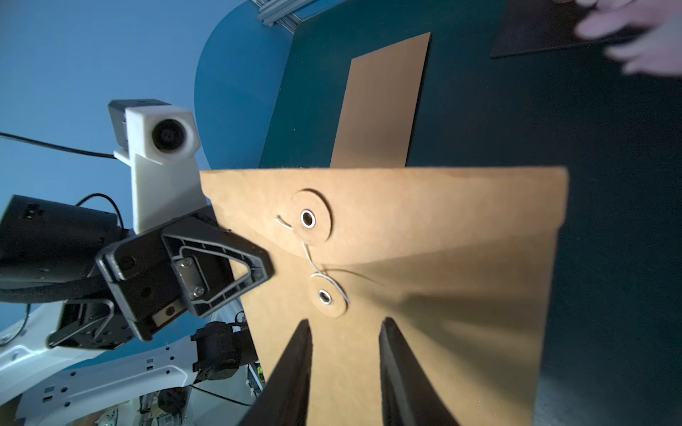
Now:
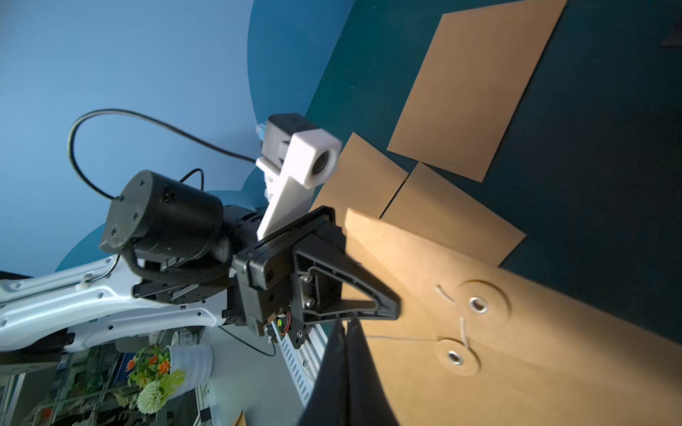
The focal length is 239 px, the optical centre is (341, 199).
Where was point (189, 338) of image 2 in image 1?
[171, 422]
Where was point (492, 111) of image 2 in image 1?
[398, 126]
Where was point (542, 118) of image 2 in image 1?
[431, 124]
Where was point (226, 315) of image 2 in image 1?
[198, 367]
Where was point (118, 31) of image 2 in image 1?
[65, 119]
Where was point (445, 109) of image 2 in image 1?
[365, 131]
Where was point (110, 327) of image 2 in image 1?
[66, 404]
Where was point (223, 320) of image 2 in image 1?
[194, 374]
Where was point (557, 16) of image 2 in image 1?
[426, 48]
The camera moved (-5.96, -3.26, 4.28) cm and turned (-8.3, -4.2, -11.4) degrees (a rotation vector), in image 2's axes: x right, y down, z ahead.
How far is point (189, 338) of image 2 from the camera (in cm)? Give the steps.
Same point in image 1: (171, 422)
Lens distortion: small, but non-square pixels can throw off triangulation
Estimated depth: about 87.1 cm
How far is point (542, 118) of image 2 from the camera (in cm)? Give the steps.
Same point in image 1: (431, 124)
Lens distortion: small
With the camera's turn undone = (431, 124) rotated by (8.3, 4.2, 11.4) degrees = (475, 104)
Shift in x = 475 - 542 = -67 px
Pixels from centre = 475 - 341 = 134 px
Depth = (focal length * move right - pixels from centre * move ahead) / shift = (239 * (-5.96) - 134 * 4.28) / (-67) = (-1424.44 - 573.52) / (-67) = -1997.96 / (-67) = 29.8 cm
